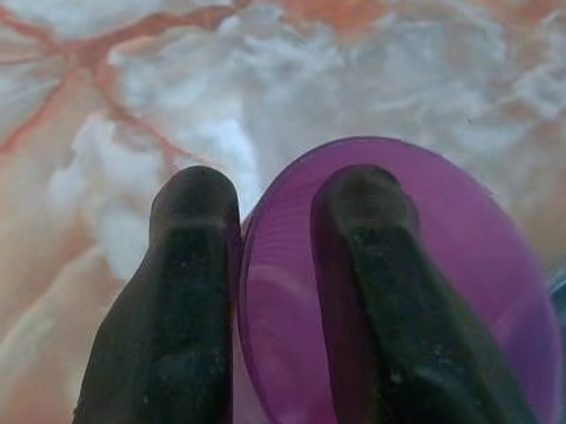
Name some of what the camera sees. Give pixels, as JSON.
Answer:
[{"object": "translucent purple plastic cup", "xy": [495, 305]}]

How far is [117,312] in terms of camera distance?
0.070 meters

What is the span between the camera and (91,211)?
0.634 feet

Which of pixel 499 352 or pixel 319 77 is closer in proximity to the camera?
pixel 499 352

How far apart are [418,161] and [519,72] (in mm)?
156

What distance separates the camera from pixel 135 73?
0.731ft

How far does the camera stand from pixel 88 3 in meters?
0.237

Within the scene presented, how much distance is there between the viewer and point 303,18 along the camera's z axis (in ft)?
0.816

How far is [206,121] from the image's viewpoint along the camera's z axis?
0.217 metres

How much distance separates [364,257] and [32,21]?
22.1 cm

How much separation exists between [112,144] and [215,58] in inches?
2.45

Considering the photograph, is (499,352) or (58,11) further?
(58,11)

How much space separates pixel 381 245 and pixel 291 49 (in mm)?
182

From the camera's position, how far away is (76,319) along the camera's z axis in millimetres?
177

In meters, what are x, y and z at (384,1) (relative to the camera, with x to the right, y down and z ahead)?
(0.050, -0.104, 0.260)

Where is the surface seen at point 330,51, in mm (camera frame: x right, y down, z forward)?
(22, -74, 242)

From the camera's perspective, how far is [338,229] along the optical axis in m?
0.081

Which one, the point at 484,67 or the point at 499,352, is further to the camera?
the point at 484,67
